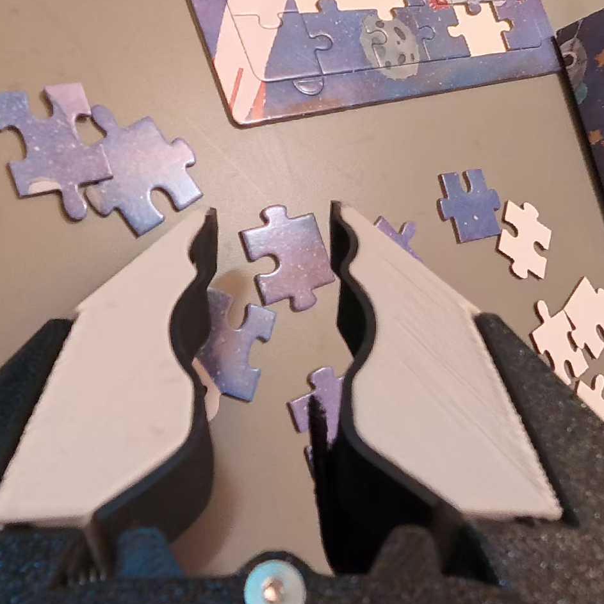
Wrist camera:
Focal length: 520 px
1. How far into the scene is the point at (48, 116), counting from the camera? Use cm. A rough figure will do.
15
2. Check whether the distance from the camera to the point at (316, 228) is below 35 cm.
yes
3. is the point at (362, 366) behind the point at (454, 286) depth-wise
no
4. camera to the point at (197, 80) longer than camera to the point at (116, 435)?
yes
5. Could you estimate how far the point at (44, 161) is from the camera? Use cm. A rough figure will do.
15
